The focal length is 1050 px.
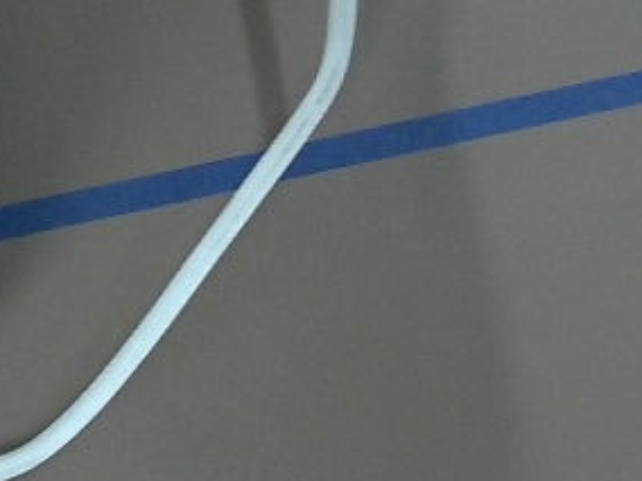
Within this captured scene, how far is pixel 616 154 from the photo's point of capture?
327 millimetres

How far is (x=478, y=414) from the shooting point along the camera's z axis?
317 millimetres

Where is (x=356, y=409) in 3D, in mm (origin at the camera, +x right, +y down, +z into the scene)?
(10, 50, 313)

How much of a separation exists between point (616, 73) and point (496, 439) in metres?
0.116

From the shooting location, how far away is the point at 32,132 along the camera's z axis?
0.998 feet

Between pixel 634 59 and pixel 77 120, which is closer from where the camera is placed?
pixel 77 120

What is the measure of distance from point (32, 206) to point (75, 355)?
0.046 metres

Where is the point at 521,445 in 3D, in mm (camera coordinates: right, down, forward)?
(59, 61, 318)

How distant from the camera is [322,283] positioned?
31.3 cm

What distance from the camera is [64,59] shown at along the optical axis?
30.6cm

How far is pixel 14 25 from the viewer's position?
0.305 meters

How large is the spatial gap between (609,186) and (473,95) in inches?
1.93

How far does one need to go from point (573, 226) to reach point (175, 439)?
0.135 meters

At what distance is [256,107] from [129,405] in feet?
0.315

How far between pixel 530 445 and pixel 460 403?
0.025 meters

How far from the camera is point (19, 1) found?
1.003 feet

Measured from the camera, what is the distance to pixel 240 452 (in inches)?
12.12

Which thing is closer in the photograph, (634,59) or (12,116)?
(12,116)

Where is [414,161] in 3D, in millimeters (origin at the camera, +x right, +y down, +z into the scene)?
(28, -24, 319)

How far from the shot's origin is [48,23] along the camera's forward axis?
306 millimetres

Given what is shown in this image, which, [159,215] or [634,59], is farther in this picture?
[634,59]
